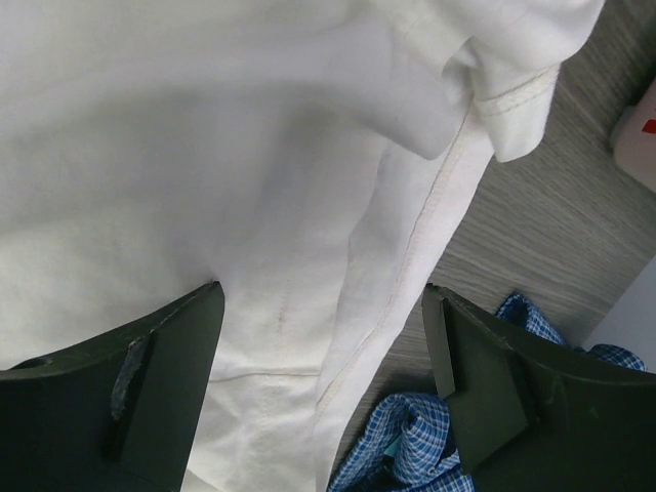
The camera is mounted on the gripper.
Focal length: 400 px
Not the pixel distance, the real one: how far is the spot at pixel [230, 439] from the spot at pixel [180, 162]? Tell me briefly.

Around 5 inches, point to point.

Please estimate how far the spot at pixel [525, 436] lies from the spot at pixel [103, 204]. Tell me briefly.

roughly 5 inches

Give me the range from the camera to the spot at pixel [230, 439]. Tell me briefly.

7 inches from the camera.

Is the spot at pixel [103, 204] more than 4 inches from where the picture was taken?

yes

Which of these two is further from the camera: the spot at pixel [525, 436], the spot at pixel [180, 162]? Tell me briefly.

The spot at pixel [180, 162] is deeper.

